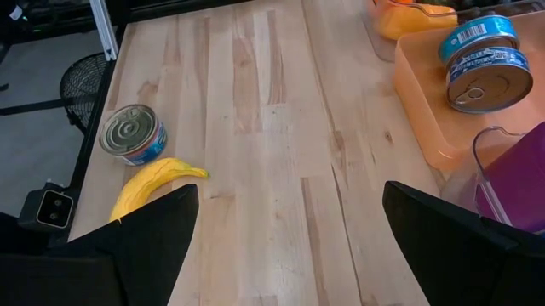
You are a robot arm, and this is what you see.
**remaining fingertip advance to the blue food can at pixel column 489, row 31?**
27.2 cm

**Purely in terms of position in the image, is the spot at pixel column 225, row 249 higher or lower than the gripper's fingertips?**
lower

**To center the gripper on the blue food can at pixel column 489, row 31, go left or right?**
right

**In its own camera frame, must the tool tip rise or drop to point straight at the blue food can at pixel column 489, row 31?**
up

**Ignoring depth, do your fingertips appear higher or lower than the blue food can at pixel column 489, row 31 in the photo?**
lower

